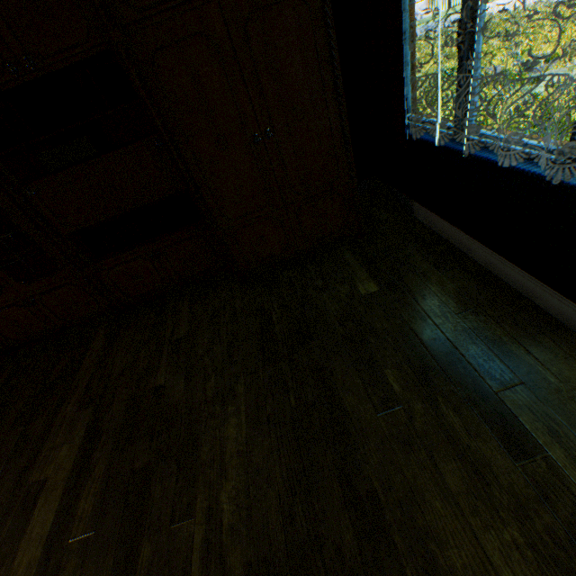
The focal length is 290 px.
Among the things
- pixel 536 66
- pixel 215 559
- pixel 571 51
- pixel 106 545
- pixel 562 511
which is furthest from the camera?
pixel 536 66

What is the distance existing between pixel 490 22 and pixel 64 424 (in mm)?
20400

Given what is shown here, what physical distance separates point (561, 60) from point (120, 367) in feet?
34.9

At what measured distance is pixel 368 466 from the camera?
4.71 feet

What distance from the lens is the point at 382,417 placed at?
1.59 meters

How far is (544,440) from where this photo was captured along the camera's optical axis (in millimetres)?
1312

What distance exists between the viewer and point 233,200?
249cm

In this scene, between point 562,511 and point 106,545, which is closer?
point 562,511

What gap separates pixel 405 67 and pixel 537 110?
4148 millimetres

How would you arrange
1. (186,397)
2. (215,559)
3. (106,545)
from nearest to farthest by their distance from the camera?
(215,559) < (106,545) < (186,397)

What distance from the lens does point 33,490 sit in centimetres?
188

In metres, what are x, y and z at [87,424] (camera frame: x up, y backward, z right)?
(-1.03, -2.17, -1.51)

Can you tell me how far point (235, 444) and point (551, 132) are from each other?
6.00 metres

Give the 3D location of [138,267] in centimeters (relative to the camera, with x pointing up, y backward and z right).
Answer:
(21, -296, -154)

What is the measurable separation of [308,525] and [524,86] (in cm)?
947

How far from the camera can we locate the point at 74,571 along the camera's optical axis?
1.47 m

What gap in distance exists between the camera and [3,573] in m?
1.56

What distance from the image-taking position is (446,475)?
132 cm

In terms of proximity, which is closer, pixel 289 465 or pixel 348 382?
pixel 289 465

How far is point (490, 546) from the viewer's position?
1.12 metres

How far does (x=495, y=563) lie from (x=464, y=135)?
241 centimetres

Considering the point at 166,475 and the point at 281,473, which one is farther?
the point at 166,475

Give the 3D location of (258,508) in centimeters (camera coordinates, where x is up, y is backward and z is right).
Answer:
(-110, -144, -15)
